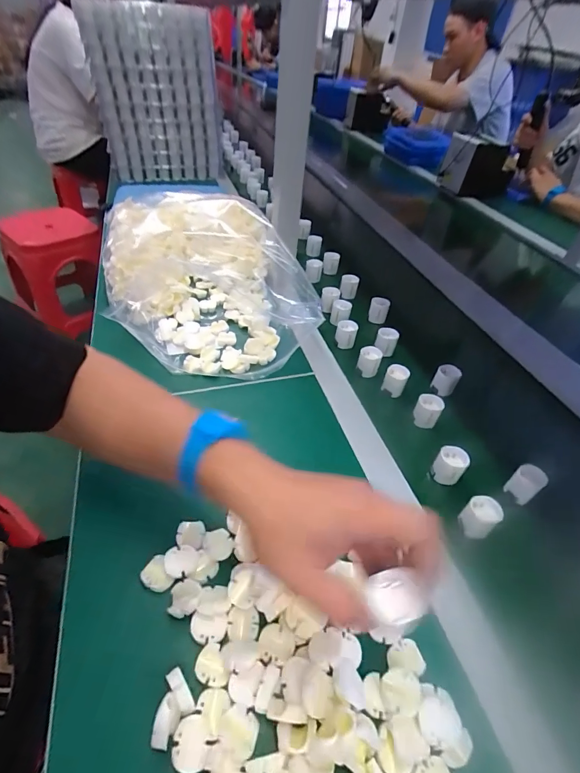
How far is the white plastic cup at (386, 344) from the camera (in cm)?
57.9
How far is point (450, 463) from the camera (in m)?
0.411
